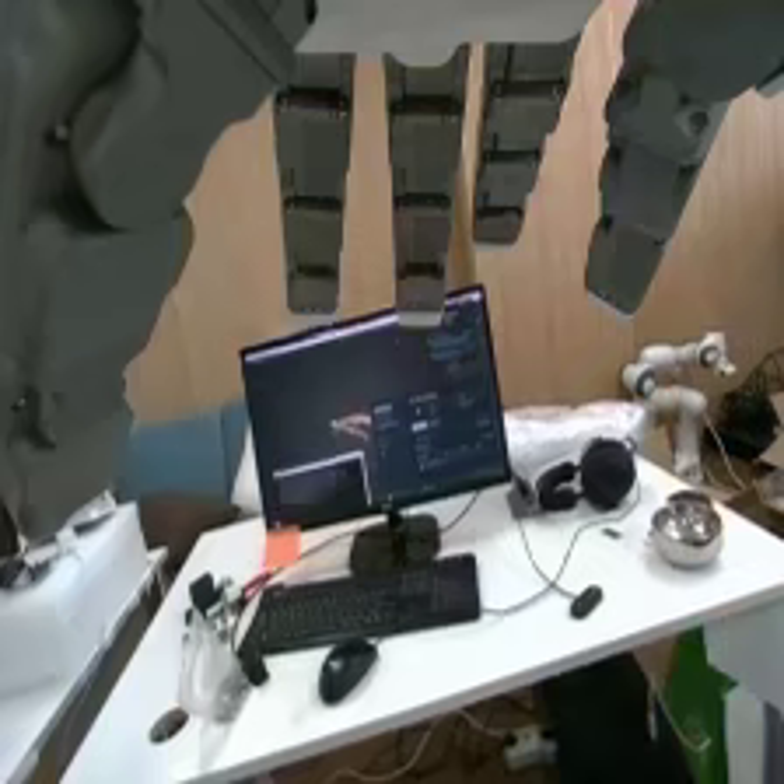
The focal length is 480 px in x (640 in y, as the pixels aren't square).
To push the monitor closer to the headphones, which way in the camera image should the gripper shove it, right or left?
right
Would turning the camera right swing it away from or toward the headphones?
toward
